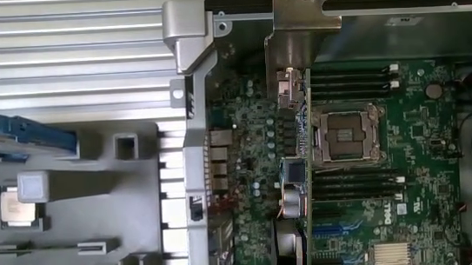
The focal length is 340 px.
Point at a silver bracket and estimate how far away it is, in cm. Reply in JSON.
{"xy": [189, 27], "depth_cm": 27.2}
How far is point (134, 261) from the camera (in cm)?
42.3
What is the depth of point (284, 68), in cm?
17.7
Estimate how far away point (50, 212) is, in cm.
43.7
